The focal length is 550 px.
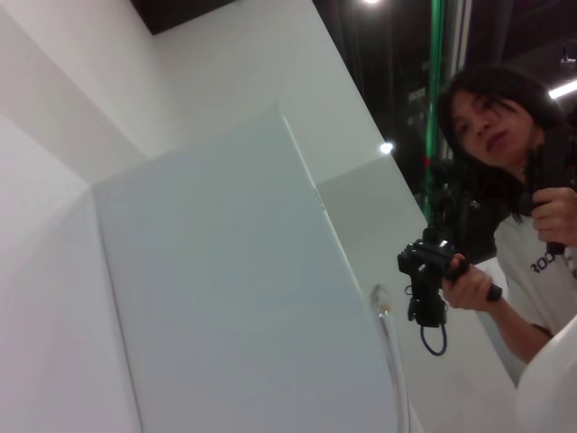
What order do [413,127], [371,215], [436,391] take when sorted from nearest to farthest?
[436,391] → [371,215] → [413,127]

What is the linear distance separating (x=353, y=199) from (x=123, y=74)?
97.0 centimetres

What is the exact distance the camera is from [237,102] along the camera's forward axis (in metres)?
2.51

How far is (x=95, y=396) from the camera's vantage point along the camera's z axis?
75.8cm

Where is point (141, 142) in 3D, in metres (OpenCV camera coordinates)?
(-0.425, -0.235, 1.670)

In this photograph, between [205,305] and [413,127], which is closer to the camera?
[205,305]

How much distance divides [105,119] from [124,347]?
2.302 ft

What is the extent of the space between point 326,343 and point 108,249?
0.43 m

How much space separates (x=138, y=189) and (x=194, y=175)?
4.37 inches

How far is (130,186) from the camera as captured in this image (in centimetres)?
104.3

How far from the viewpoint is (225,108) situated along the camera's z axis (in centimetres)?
250.9

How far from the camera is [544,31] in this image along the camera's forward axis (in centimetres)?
514.9

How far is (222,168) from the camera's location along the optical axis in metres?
1.02

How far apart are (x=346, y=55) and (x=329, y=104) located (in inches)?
113.69

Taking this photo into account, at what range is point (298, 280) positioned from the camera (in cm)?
89.0

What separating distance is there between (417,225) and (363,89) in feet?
12.42

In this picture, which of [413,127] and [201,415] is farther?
[413,127]

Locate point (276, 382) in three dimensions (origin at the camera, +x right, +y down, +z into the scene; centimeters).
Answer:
(-0.9, 24.4, 82.7)

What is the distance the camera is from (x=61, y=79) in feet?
3.92

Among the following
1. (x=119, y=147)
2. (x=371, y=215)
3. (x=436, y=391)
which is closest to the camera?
(x=119, y=147)

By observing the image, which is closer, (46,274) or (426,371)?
(46,274)

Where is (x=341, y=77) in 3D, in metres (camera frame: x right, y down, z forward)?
(0.263, -0.636, 2.458)

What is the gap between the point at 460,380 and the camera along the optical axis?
1817 millimetres
